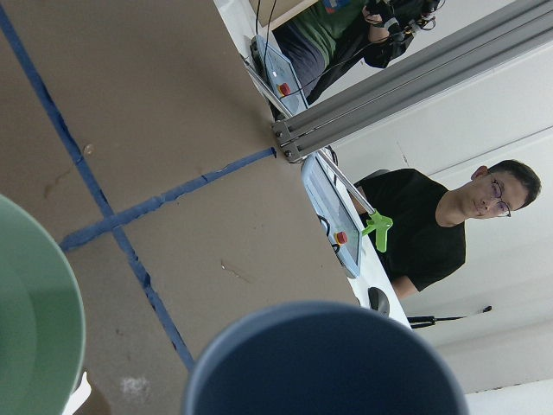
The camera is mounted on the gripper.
Depth-wise, of point (x=131, y=285) and the person near (x=432, y=225), the nearer is point (x=131, y=285).
distance from point (x=285, y=137) to the person near (x=432, y=225) is roughly 1065 millimeters
The camera is separated from point (x=413, y=234) by 1494 millimeters.
From the camera's viewpoint, the closer of point (x=156, y=93) and point (x=50, y=94) is point (x=50, y=94).
From the camera, point (x=285, y=137) is more distant than point (x=240, y=205) by 163 millimeters.
